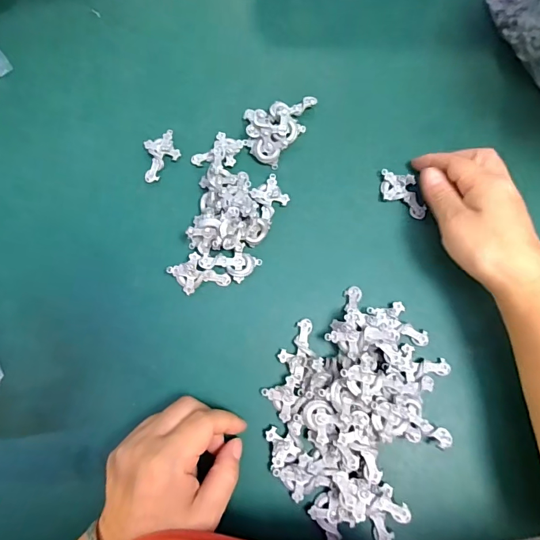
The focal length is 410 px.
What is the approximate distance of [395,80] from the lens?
1.262 ft

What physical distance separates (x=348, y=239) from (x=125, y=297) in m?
0.196

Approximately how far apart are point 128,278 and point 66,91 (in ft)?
0.641

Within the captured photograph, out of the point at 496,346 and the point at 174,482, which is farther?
the point at 496,346

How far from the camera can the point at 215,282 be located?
0.339 meters

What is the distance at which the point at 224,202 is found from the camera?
0.339 meters

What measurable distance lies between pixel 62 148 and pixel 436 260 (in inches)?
13.73

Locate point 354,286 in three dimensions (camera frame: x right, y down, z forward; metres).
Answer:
(0.067, 0.013, 0.345)

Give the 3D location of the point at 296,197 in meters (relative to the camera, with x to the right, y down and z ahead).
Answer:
(0.021, -0.064, 0.358)

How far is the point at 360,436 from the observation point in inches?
12.07

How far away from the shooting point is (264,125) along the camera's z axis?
349 millimetres

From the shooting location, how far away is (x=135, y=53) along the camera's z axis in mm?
380

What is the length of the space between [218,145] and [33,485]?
31.0 cm

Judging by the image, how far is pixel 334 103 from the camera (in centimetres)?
38.0

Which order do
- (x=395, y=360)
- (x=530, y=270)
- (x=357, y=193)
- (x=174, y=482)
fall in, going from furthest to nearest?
(x=357, y=193) > (x=395, y=360) > (x=530, y=270) > (x=174, y=482)

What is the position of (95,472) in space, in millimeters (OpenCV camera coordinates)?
(-135, 154, 307)

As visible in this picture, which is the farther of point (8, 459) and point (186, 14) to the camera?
point (186, 14)

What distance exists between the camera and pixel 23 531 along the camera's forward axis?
0.961 feet

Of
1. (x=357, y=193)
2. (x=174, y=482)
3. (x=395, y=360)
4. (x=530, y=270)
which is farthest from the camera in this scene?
(x=357, y=193)

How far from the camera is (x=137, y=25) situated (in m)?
0.387

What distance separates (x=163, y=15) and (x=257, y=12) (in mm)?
95

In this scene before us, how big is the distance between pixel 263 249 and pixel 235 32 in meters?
0.223

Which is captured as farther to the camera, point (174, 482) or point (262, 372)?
point (262, 372)
